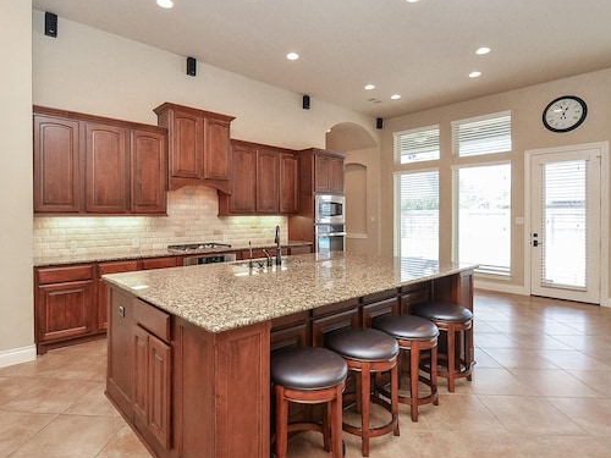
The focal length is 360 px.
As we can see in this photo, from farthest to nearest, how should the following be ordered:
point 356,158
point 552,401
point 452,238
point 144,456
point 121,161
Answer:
point 356,158
point 452,238
point 121,161
point 552,401
point 144,456

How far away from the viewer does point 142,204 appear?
4.03 metres

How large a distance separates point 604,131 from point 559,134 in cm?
54

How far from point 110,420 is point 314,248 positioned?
4019 millimetres

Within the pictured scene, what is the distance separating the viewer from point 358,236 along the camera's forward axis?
854 centimetres

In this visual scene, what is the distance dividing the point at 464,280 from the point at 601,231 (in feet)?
12.0

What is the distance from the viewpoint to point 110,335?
2.44m

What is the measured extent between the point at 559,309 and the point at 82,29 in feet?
23.4

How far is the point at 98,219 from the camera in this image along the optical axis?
13.1 feet

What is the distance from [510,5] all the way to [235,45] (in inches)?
118

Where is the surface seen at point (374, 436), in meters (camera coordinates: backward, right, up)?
(-2.05, 0.38, -1.17)

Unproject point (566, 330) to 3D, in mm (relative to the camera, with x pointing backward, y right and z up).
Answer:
(-4335, 3006, -1171)

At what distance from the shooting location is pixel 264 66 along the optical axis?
502cm

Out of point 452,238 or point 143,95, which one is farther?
point 452,238

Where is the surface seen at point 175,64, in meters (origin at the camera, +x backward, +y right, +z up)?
(-4.60, -1.74, 2.20)

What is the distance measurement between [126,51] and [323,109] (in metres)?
3.53

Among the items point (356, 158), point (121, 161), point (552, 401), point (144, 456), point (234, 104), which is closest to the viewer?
point (144, 456)

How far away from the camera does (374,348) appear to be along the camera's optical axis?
2021 mm

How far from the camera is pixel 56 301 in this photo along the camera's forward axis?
327 centimetres

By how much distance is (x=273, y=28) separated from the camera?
3979mm

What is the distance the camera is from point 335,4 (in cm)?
354

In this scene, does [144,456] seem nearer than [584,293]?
Yes
